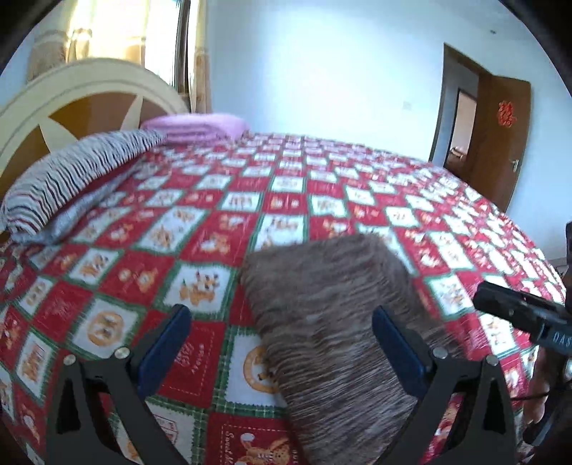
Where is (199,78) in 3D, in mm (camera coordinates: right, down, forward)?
(-611, -1261, 1233)

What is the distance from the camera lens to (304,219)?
1.374 ft

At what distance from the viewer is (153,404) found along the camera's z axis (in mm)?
132

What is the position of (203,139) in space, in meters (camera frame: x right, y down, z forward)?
(-0.361, -0.494, 0.909)

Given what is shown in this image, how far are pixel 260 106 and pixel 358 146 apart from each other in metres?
1.13

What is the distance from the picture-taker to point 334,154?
893mm

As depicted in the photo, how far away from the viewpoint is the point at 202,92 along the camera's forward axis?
133.2 cm

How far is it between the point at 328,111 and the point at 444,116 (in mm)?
3130

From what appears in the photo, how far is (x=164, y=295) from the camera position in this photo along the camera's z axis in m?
0.24

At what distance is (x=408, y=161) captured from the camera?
42.75 inches

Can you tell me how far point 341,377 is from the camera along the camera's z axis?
0.15 metres

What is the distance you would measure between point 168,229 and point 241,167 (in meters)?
0.38

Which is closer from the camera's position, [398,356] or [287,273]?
[398,356]

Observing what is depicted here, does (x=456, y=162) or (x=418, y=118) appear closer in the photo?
(x=418, y=118)

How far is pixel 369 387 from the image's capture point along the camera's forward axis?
148 millimetres

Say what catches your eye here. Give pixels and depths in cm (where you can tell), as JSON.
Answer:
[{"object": "striped pillow", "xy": [75, 175]}, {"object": "knitted garment", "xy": [333, 322], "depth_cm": 20.2}, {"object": "folded blanket", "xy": [197, 125], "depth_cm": 87.7}, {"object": "headboard", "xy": [72, 93]}, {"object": "bedspread", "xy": [286, 200], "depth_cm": 47.8}]

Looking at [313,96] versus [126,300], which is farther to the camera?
[313,96]

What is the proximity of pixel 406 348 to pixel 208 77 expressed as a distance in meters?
1.95
